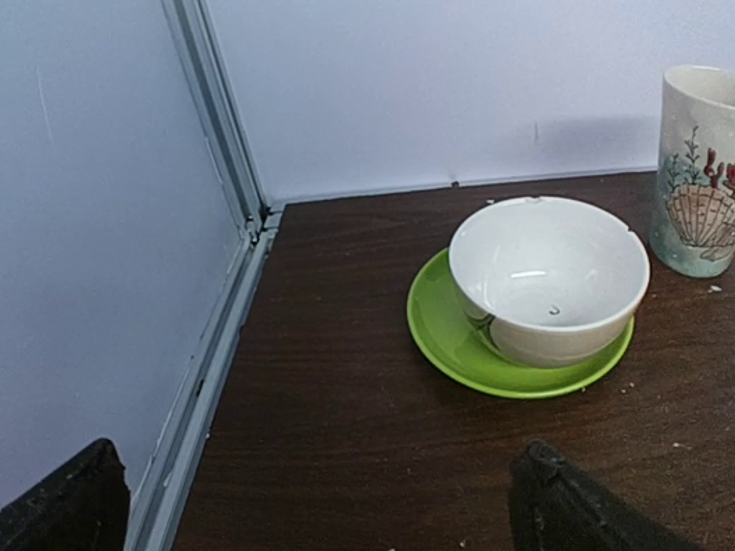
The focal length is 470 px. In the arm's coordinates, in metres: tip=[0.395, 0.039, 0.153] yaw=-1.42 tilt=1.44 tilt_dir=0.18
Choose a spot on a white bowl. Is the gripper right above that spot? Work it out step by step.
White bowl: pixel (549, 272)
Where the gripper would land: below the picture
Error right in the picture ≈ 0.135 m
Error up in the picture ≈ 0.175 m
Picture right, in the arm's axes = (cos(yaw), sin(yaw)) = (cos(-1.42), sin(-1.42)) = (0.150, -0.989)
Picture up, in the arm's axes = (-sin(yaw), cos(yaw)) = (0.989, 0.150)
Move = error right × picture right + error up × picture up = 0.135 × (0.150, -0.989) + 0.175 × (0.989, 0.150) = (0.193, -0.107) m
Goal = tip + move = (0.395, 0.039) + (0.193, -0.107) = (0.588, -0.068) m
Length of the move = √(0.193² + (-0.107)²) = 0.221 m
Lined up (within 0.02 m)? 0.221 ≥ 0.02, so no
